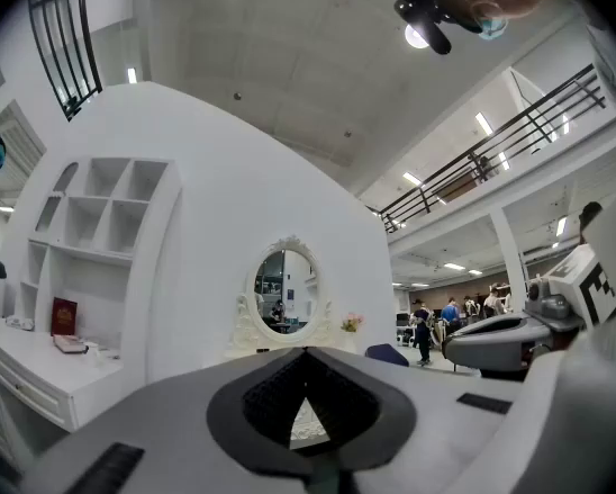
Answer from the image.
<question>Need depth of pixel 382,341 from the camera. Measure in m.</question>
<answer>1.25</answer>
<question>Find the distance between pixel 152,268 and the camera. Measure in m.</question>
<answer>0.75</answer>
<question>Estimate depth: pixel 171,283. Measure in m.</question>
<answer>0.82</answer>
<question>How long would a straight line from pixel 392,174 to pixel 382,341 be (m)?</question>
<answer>5.23</answer>
